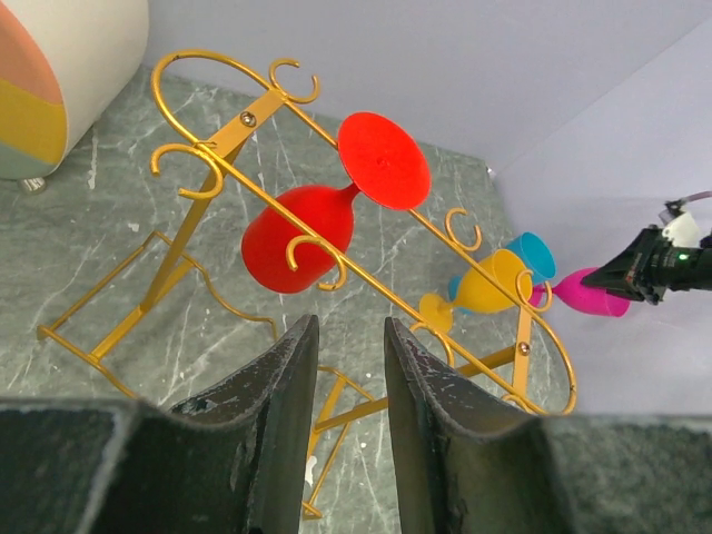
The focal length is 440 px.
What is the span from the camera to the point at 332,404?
1.726ft

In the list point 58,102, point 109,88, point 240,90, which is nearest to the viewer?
point 58,102

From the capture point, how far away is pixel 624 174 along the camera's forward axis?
83.7cm

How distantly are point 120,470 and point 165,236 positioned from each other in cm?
55.6

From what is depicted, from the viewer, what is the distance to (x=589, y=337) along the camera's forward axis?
2.899 ft

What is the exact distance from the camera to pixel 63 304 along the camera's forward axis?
0.45 m

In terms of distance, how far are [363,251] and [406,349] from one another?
0.59 m

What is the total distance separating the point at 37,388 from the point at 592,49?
94.9 centimetres

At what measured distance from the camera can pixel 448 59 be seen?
732 mm

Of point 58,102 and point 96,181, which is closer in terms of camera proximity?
point 58,102

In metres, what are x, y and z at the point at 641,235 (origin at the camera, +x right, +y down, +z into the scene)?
(0.429, -0.052, 0.646)

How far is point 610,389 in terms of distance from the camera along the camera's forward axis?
84.6 cm

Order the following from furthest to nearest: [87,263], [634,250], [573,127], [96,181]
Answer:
[573,127]
[634,250]
[96,181]
[87,263]

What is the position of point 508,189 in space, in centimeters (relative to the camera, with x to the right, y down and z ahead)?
(37.4, -19.5, 105.7)

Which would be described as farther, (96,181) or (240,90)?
(240,90)

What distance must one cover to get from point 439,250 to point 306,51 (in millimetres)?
411

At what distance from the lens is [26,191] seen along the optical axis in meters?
0.47

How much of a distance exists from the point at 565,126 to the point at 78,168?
91.8 centimetres

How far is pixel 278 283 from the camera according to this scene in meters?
0.38

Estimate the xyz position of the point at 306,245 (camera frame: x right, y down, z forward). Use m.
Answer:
(-0.041, -0.021, 0.366)

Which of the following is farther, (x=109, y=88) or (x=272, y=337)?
(x=272, y=337)

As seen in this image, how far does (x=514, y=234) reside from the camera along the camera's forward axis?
41.29 inches

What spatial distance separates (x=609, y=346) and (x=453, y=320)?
34.6cm
